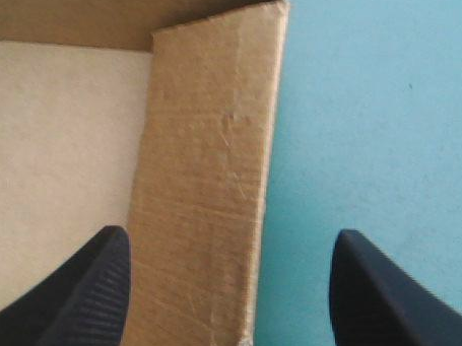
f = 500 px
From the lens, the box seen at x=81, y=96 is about 31.9 centimeters away.
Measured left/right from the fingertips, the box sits 9.2 centimeters left.
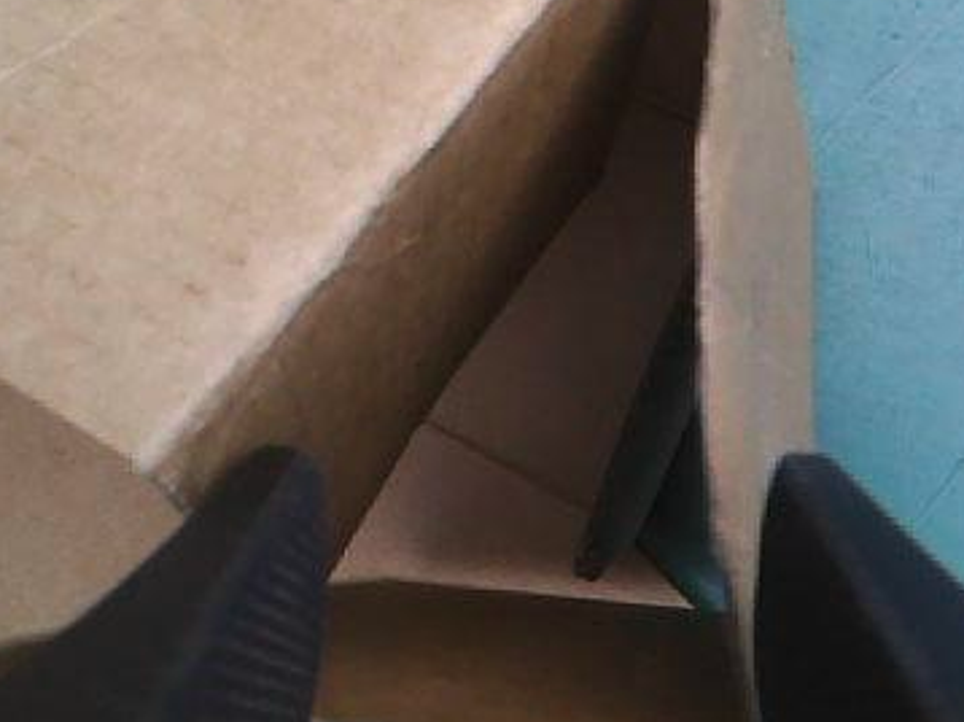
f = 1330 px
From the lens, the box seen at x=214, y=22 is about 13.1 centimeters away.
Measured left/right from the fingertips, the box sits 3.2 centimeters left.
